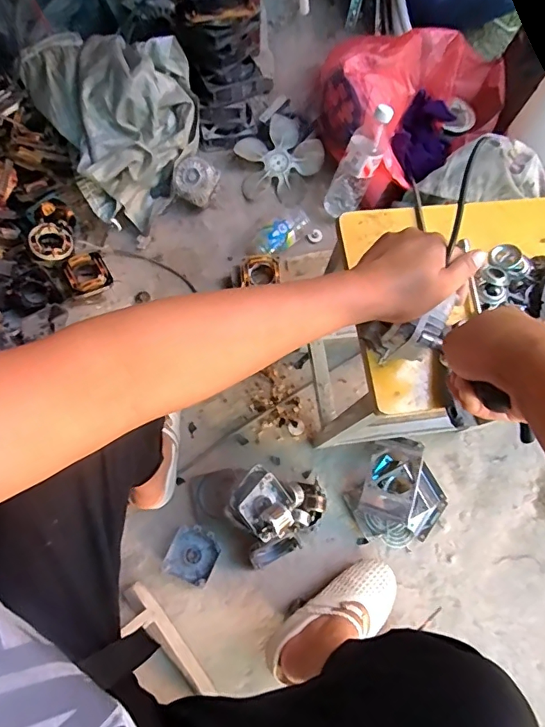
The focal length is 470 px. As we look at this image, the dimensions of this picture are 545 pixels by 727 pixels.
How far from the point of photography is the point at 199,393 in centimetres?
33.2

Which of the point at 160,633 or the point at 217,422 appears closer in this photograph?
the point at 160,633

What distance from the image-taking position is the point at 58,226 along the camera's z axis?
0.937 meters

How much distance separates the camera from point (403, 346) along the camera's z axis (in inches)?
16.88

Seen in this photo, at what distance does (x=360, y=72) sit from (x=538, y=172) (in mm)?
381

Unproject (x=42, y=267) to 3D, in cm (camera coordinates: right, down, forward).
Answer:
(-44.0, -18.3, 90.2)

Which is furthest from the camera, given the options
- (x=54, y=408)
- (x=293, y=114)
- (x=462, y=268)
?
(x=293, y=114)

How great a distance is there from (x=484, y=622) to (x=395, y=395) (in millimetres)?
609

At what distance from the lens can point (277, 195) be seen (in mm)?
1005

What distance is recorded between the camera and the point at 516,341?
0.257 meters

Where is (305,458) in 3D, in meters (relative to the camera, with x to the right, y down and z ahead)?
(0.062, 0.179, 0.891)

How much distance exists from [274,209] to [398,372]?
63.3 cm

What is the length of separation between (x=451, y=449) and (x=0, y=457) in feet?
2.750

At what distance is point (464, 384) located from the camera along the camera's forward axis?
0.308 metres

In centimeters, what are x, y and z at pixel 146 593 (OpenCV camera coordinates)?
(-21.4, 39.0, 80.0)

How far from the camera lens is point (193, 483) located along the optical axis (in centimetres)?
85.8

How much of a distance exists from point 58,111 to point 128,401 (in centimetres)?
78.0

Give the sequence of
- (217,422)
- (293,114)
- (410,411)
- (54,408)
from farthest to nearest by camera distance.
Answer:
(293,114), (217,422), (410,411), (54,408)

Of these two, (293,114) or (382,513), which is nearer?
(382,513)

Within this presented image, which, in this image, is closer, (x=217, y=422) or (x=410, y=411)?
(x=410, y=411)

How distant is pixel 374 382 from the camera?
0.483m

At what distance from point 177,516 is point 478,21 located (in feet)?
4.245

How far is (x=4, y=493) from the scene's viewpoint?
0.249m
